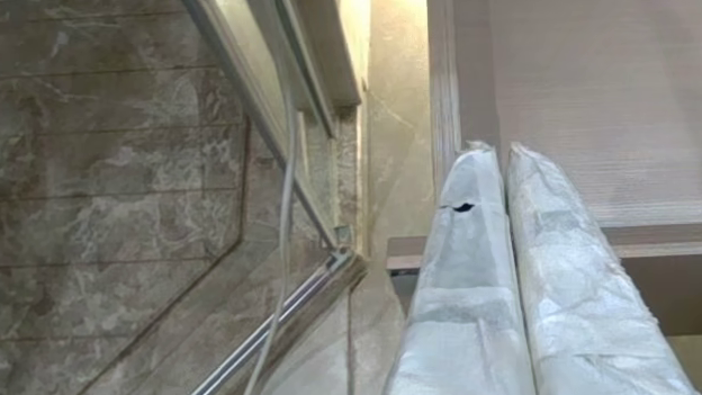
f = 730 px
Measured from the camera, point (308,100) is 709 mm away.
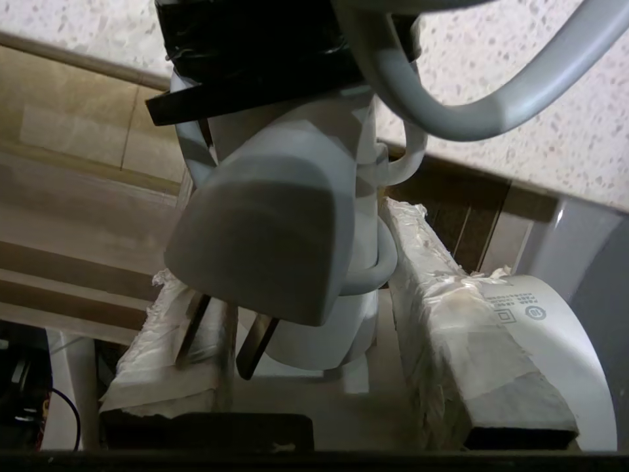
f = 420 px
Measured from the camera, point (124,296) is 684 mm away.
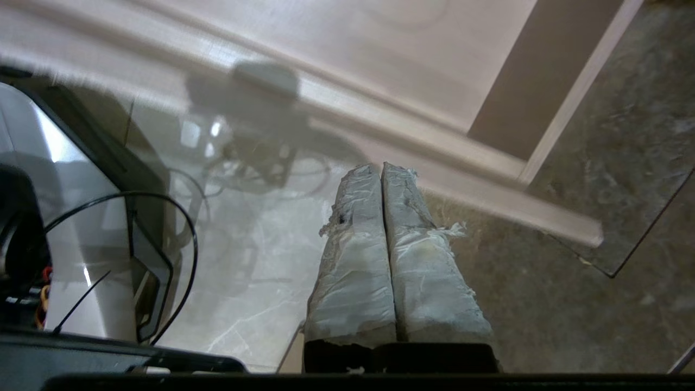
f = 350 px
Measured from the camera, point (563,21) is 353 mm away.
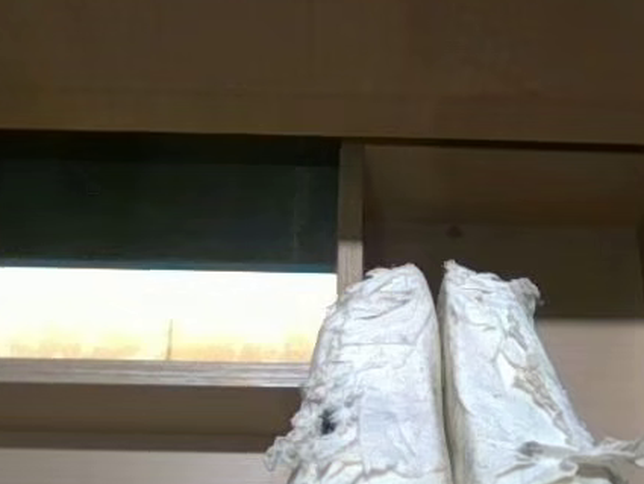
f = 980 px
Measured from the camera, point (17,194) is 901 mm away.
